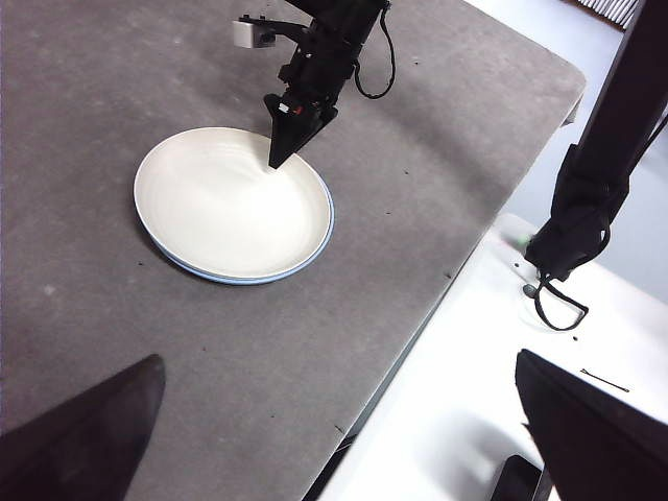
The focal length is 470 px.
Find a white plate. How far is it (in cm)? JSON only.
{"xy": [235, 219], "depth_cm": 52.1}
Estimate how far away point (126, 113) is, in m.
0.583
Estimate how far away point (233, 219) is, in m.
0.521
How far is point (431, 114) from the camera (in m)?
0.730
